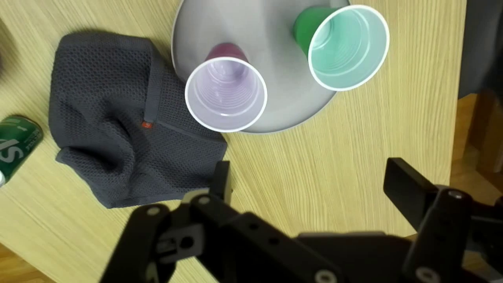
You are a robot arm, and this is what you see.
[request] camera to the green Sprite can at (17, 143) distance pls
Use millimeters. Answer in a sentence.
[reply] The green Sprite can at (17, 143) sits 396 mm from the camera.
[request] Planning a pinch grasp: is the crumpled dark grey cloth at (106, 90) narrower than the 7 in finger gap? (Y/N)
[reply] N
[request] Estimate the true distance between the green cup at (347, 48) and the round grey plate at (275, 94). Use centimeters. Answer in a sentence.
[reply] From the green cup at (347, 48) to the round grey plate at (275, 94) it is 13.0 cm.
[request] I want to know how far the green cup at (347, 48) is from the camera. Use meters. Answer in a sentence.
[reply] From where the picture was taken, the green cup at (347, 48) is about 0.371 m away.
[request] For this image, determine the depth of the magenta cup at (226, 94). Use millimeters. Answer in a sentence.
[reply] The magenta cup at (226, 94) has a depth from the camera of 425 mm.
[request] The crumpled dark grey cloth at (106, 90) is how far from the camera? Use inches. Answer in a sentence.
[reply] The distance from the camera to the crumpled dark grey cloth at (106, 90) is 15.1 in.
